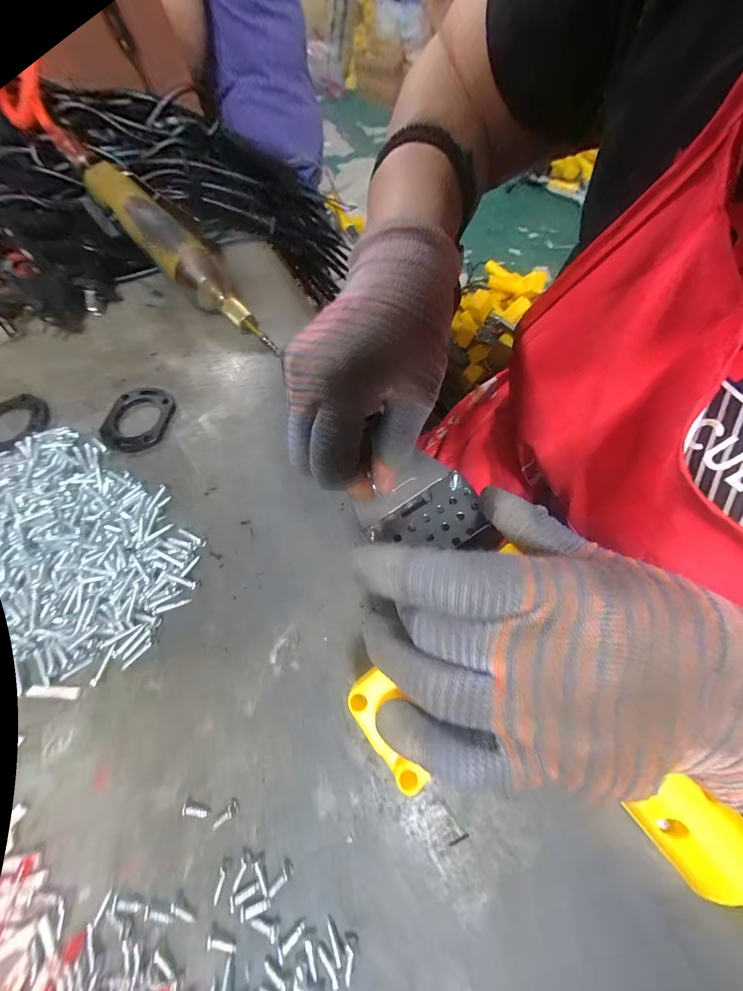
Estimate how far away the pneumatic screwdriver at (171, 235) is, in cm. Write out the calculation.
Edges: (52, 139), (276, 345)
Physical span across the view: about 25.8 cm
Apparent span = sqrt((276 - 52)^2 + (345 - 139)^2) = 304 px
Focal length: about 330 px
Depth = focal length * physical span / apparent span = 330 * 25.8 / 304 = 28.0 cm
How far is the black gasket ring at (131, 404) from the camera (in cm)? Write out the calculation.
Edges: (104, 420), (172, 420)
Physical span across the view: about 5.4 cm
Apparent span = 172 - 104 = 68 px
Depth = focal length * physical span / apparent span = 330 * 5.4 / 68 = 26.2 cm
